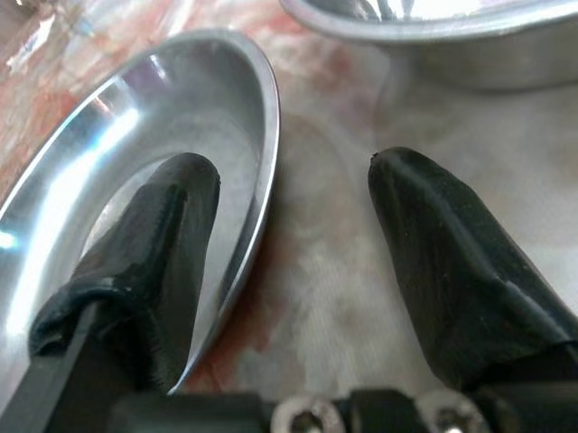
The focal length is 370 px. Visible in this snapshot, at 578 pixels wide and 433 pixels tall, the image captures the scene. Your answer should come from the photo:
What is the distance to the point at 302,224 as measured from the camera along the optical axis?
0.398 feet

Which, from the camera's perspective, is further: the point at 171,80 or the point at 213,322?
the point at 171,80

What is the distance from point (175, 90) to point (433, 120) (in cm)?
13.4

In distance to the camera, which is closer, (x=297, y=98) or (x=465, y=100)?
(x=465, y=100)

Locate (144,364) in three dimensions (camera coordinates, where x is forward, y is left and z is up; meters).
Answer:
(0.064, 0.025, -0.027)

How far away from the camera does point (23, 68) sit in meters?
0.457

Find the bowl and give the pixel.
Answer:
(451,35)

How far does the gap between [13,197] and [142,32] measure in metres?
0.182

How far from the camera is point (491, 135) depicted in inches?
4.03

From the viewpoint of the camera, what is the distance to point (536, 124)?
0.097 meters

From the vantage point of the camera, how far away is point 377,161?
0.292 feet

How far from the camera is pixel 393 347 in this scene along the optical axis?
3.50 inches

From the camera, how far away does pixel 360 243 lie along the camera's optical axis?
0.352 ft

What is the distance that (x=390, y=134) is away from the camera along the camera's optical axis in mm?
121

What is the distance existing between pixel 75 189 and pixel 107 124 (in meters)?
0.041

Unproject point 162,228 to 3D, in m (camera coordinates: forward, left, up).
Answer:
(0.063, 0.022, -0.003)

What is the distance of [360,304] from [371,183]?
1.31 inches

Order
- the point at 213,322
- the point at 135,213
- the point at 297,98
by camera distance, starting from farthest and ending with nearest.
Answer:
the point at 297,98
the point at 213,322
the point at 135,213
